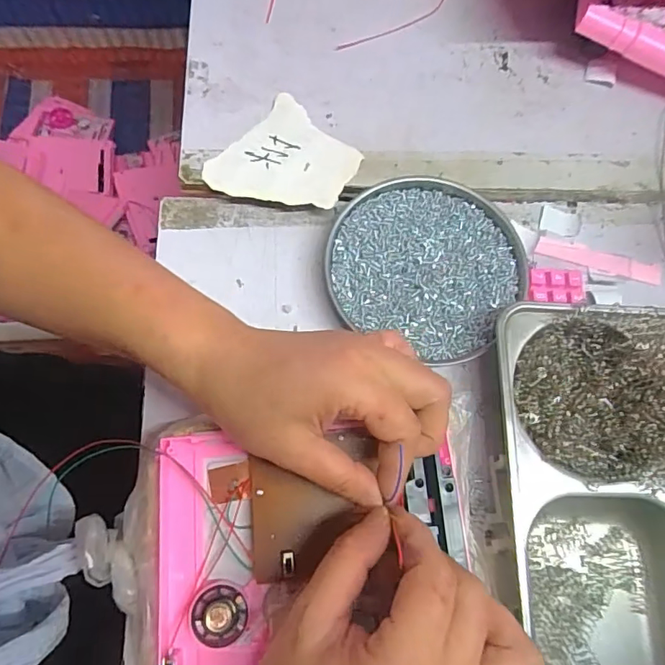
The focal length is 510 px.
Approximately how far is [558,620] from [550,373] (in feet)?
0.474

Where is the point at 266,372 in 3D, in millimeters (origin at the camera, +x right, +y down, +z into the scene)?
(-31, 19, 238)

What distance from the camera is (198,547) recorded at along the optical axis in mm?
276

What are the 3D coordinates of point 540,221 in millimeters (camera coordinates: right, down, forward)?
(159, -85, 389)

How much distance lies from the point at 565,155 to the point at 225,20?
0.294 metres

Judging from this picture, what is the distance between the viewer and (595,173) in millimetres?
393

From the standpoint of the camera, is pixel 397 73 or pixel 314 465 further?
pixel 397 73

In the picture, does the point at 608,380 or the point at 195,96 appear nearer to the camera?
the point at 608,380

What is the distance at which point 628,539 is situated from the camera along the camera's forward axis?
312mm

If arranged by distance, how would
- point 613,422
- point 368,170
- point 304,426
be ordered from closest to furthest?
point 304,426 → point 613,422 → point 368,170

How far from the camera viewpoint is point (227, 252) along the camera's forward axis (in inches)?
14.38

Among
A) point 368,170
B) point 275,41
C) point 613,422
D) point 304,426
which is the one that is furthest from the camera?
point 275,41

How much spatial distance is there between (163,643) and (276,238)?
0.255 meters

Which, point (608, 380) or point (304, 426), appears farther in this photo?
point (608, 380)

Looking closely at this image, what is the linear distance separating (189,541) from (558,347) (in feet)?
0.803

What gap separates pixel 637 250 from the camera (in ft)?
1.267

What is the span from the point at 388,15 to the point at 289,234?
8.64 inches

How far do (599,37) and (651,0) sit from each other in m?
0.051

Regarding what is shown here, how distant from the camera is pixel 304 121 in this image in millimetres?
388

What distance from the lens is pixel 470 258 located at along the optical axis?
36.0 cm

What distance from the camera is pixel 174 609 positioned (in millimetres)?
265

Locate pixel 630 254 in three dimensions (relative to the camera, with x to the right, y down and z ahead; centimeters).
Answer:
(22.5, -5.9, 38.5)

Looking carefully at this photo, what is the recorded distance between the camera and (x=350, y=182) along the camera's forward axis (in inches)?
14.67
